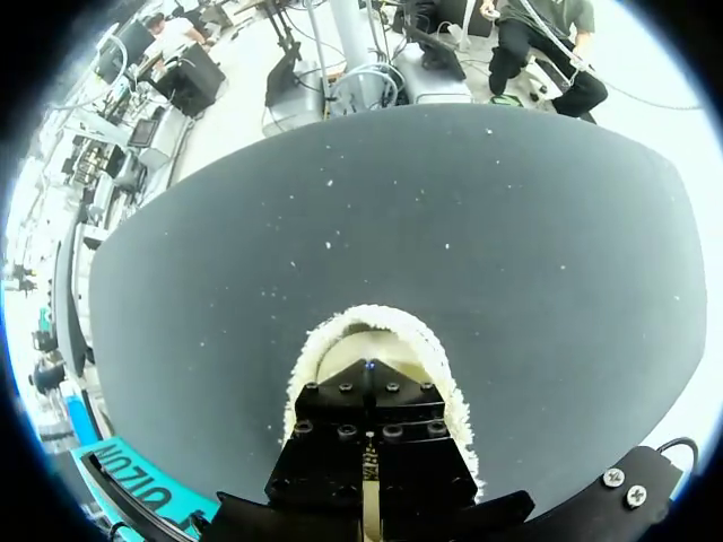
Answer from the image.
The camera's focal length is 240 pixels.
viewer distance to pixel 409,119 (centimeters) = 14.7
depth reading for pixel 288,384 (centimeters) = 13.9
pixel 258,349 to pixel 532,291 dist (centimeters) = 18.3
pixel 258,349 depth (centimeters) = 14.5
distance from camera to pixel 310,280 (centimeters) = 14.4
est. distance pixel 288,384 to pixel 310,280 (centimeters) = 7.0
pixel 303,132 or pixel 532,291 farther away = pixel 303,132
